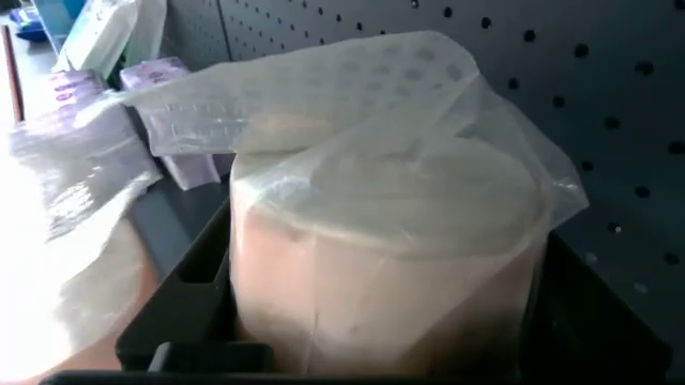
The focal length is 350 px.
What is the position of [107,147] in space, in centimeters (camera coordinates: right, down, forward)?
(-14.3, -2.8, 21.4)

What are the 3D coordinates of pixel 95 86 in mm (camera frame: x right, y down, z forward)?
(-352, -153, 499)

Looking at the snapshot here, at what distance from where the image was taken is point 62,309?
143mm

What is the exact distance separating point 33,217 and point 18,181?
1.24 inches

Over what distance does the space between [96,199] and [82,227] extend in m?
0.019

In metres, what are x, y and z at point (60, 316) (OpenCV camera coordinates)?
(-0.114, 0.051, 0.141)

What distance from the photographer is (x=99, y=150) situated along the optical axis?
211mm

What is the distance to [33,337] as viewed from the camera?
137 millimetres

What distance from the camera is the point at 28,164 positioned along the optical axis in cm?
19.3

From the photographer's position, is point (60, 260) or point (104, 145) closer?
point (60, 260)

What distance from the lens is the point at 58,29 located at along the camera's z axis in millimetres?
735

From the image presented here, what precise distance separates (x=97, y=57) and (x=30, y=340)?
67.5 cm

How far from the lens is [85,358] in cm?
14.2

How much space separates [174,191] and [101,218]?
30.8cm

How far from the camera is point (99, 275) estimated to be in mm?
154

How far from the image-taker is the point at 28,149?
7.94 inches

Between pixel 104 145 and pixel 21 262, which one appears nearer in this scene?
pixel 21 262

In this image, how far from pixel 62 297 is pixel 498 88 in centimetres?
23.8

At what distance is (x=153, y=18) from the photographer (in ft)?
2.174

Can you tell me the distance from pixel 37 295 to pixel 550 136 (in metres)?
0.252
